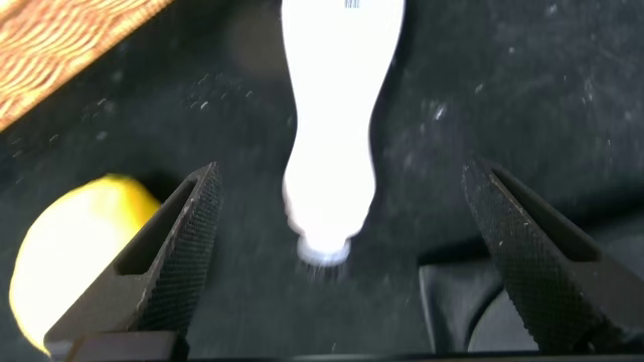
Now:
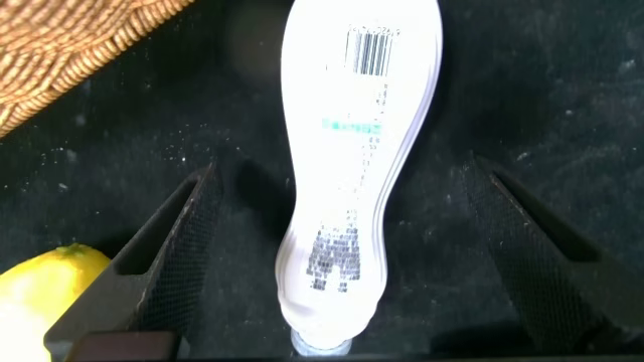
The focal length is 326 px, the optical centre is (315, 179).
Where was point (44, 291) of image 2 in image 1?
[98, 205]
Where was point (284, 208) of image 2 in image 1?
[287, 144]
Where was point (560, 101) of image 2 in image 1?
[504, 41]
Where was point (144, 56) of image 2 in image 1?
[169, 22]
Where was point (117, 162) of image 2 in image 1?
[147, 111]
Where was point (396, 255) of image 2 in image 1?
[383, 181]
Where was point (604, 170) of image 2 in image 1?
[544, 97]
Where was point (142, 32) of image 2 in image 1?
out of view
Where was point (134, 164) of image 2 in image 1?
[162, 112]
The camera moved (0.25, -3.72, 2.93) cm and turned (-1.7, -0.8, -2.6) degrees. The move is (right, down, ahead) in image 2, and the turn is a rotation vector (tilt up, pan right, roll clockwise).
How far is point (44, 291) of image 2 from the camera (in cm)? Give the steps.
Match in image 1: (98, 205)
Lens distortion: small
With the camera's turn undone = (98, 205) rotated by (1.7, 0.8, 2.6) degrees = (104, 185)
Parallax in y = 185 - 291 = -106 px
Pixels from centre = 185 - 179 = 6 px
Depth = (focal length * move down - pixels from centre * move ahead) / parallax = (326 * (-3.72) - 6 * 2.93) / (-106) = (-1212.72 - 17.58) / (-106) = -1230.3 / (-106) = 11.6 cm
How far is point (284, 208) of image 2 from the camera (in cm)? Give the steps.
Match in image 1: (287, 144)
Lens distortion: small
With the camera's turn undone = (287, 144) rotated by (1.7, 0.8, 2.6) degrees = (293, 133)
Parallax in y = 133 - 208 = -75 px
Pixels from centre = 133 - 179 = -46 px
Depth = (focal length * move down - pixels from centre * move ahead) / parallax = (326 * (-3.72) - (-46) * 2.93) / (-75) = (-1212.72 - (-134.78)) / (-75) = -1077.94 / (-75) = 14.4 cm
